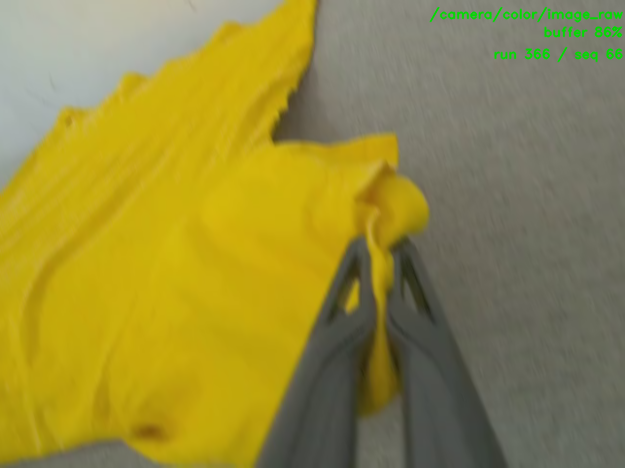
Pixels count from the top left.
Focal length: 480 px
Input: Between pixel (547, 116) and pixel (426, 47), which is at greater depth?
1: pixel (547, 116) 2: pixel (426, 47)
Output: 2: pixel (426, 47)
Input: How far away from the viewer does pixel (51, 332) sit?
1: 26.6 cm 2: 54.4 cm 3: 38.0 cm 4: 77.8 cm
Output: 1: 26.6 cm
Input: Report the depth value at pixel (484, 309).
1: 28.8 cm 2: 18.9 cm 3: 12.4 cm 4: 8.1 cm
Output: 2: 18.9 cm
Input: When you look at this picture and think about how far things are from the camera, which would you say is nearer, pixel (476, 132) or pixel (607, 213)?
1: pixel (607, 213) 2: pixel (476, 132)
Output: 1: pixel (607, 213)
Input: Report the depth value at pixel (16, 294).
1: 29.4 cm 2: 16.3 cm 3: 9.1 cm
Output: 1: 29.4 cm
